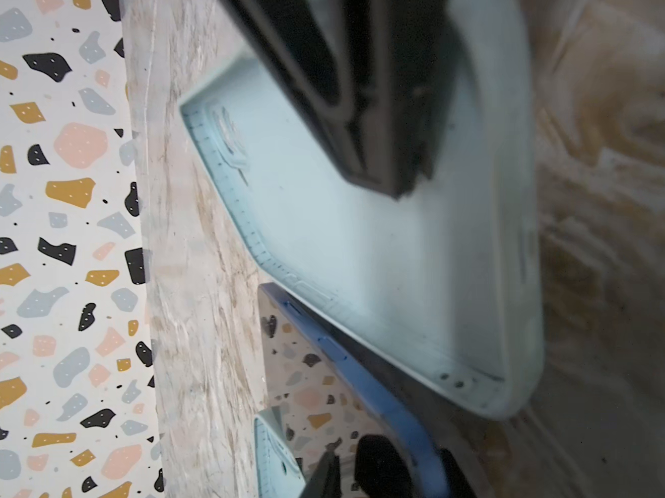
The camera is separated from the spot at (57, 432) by 59.0 cm.
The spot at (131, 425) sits 64.5 cm from the camera.
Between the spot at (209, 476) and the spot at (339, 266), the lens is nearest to the spot at (339, 266).
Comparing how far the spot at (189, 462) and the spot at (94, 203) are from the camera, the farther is the spot at (94, 203).
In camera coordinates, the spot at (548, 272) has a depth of 7.3 cm.
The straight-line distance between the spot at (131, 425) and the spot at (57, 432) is 9.7 cm.
